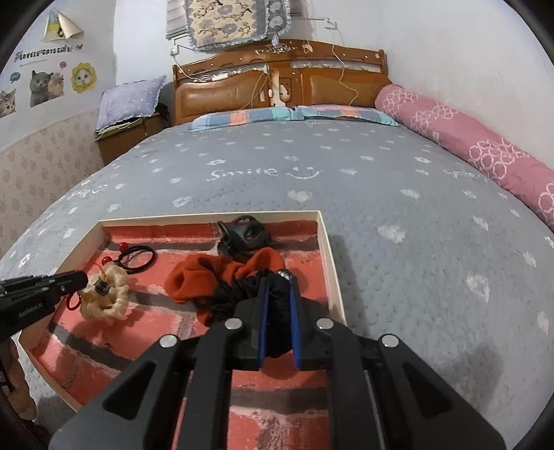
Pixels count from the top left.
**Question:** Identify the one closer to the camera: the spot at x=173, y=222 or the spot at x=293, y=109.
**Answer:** the spot at x=173, y=222

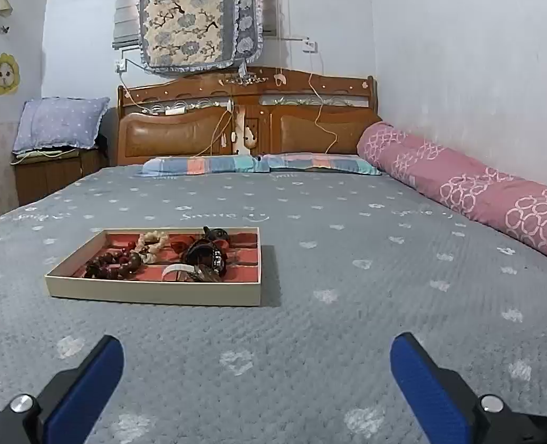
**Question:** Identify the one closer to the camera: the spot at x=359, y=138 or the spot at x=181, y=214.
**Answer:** the spot at x=181, y=214

